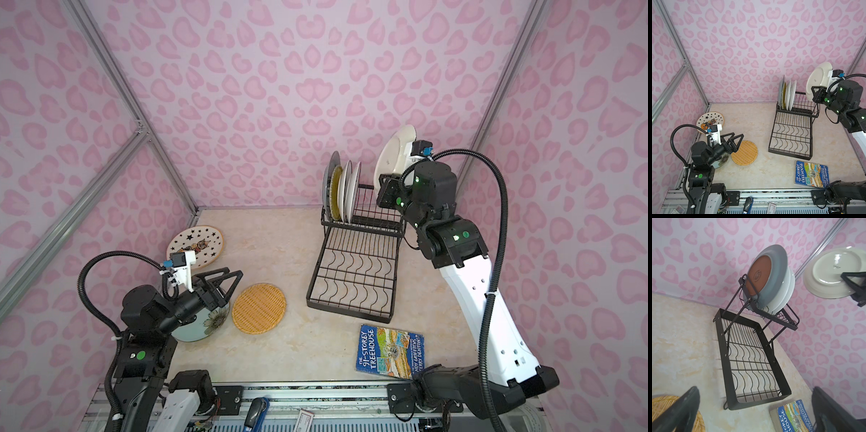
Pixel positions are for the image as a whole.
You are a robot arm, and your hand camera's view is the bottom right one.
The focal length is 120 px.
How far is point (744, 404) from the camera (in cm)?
34.8
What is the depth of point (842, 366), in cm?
71.4
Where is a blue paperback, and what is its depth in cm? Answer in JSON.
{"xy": [791, 416], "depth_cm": 47.1}
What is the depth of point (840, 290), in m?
0.37
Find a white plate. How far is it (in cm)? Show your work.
Position in the image: (836, 271)
Edges: (831, 249), (847, 296)
Size in the image = sqrt((847 - 831)**2 + (296 - 249)**2) = 50 px
Physical size ~ 16.6 cm
Depth = focal length * physical size / size in the image = 120 * 16.6 / 50 = 39.8 cm
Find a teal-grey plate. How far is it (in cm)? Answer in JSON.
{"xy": [778, 266], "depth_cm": 35.6}
